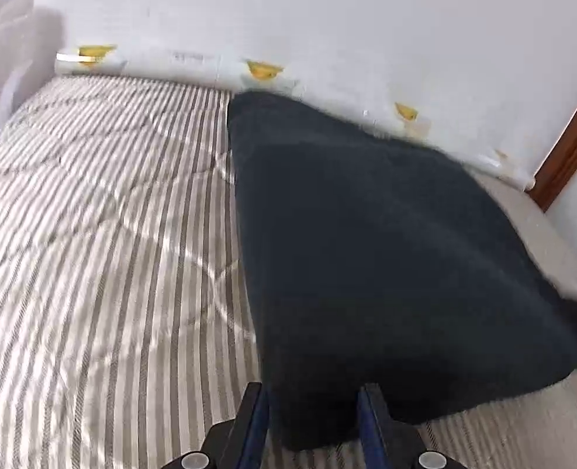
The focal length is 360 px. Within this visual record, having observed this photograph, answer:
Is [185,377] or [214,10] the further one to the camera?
[214,10]

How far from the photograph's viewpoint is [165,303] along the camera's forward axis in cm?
19.7

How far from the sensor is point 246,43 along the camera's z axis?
1.596ft

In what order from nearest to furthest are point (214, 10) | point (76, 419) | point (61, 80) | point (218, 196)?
point (76, 419)
point (218, 196)
point (61, 80)
point (214, 10)

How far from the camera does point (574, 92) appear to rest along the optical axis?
22.69 inches

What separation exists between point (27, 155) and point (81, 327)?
0.692 feet

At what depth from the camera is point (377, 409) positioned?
9.0cm

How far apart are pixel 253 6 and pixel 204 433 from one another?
20.87 inches

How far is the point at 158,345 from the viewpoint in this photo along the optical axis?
0.574 ft

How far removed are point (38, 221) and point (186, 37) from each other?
1.232 feet

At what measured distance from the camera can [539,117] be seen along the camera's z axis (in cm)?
61.7

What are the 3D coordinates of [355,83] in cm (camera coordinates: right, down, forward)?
(10.3, -25.2, 54.8)

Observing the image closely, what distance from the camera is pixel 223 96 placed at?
18.20 inches

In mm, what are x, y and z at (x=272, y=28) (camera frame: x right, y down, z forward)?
(-28, -313, 479)

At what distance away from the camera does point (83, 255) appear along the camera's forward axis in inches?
8.03

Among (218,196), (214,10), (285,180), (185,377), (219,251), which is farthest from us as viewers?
(214,10)

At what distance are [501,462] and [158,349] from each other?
0.229 metres

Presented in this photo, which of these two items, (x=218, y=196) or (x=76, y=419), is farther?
(x=218, y=196)

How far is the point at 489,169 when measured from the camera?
1.992 ft

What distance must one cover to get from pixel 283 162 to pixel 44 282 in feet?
0.527

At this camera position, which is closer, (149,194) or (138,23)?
(149,194)

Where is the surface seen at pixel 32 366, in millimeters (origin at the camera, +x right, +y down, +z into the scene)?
(-136, 61, 143)

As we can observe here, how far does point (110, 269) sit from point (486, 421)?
267mm
